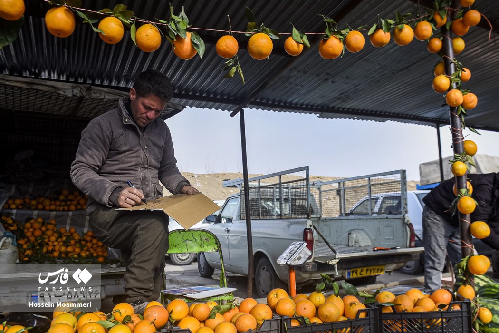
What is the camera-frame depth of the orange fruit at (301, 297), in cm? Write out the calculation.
Edges: (292, 299), (307, 295)
Actual span across the line of sight ≈ 9.4 cm
Span in pixels = √((307 − 292)² + (299 − 295)²) = 16 px
Focal length ≈ 360 px
Distance from the camera = focal length × actual span / span in pixels = 360 × 9.4 / 16 = 211.5 cm
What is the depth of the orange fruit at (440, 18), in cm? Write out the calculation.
Edges: (438, 11), (438, 27)
Actual span across the line of sight ≈ 12.1 cm
Span in pixels = 27 − 11 = 16 px
Distance from the camera = focal length × actual span / span in pixels = 360 × 12.1 / 16 = 272.2 cm
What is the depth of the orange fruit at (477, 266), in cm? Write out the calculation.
Edges: (467, 265), (490, 265)
Actual span across the line of sight ≈ 15.7 cm
Span in pixels = 490 − 467 = 23 px
Distance from the camera = focal length × actual span / span in pixels = 360 × 15.7 / 23 = 245.7 cm
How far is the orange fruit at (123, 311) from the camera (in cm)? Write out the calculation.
Edges: (111, 312), (134, 312)
Actual span across the line of sight ≈ 11.8 cm
Span in pixels = 134 − 111 = 23 px
Distance from the camera = focal length × actual span / span in pixels = 360 × 11.8 / 23 = 184.7 cm
